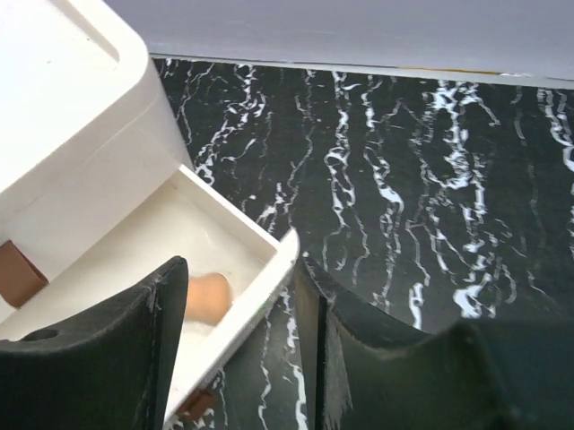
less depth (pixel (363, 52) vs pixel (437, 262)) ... pixel (437, 262)
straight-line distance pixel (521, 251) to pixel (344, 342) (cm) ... 44
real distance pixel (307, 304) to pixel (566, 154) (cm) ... 50
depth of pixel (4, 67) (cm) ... 21
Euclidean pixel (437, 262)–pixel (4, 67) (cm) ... 41
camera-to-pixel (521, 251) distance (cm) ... 44
